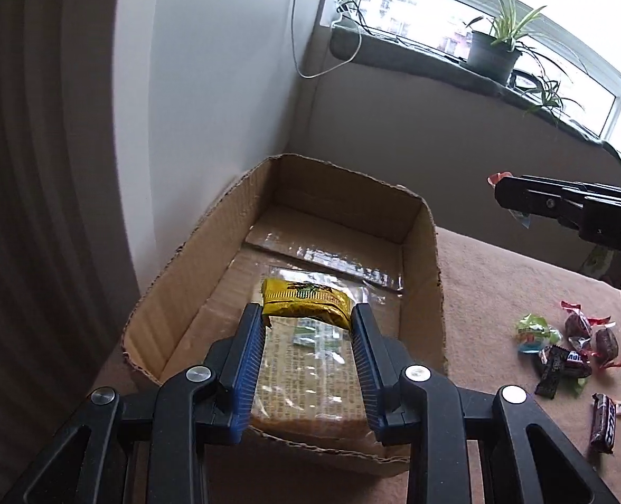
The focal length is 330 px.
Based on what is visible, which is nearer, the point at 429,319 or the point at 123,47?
the point at 123,47

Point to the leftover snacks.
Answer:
[571,356]

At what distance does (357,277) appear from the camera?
0.976 feet

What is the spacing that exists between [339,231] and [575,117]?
70.28 inches

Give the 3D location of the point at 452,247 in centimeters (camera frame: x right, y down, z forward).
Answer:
(17.6, -0.3, 37.6)

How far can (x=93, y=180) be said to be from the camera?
0.15 m

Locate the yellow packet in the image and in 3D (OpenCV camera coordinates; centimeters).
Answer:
(304, 308), at (-0.2, 2.1, 11.7)

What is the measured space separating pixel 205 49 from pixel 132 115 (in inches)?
4.24

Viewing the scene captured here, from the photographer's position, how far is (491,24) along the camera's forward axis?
0.58 m

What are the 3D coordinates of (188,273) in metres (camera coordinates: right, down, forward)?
(-0.081, 0.015, 0.204)

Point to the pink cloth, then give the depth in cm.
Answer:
(499, 300), 32.1 cm

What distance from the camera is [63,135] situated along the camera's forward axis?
0.454 ft

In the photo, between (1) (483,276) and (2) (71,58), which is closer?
(2) (71,58)

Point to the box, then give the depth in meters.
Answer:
(423, 258), 0.275 meters

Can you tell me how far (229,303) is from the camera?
0.803 feet

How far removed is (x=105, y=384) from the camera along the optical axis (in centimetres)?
17.7

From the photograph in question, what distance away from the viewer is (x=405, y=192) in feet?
1.04

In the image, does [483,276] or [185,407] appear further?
[483,276]

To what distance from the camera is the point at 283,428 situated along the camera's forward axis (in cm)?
15.3

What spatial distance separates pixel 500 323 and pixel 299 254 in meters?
0.22

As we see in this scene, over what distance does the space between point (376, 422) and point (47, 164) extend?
0.23 metres
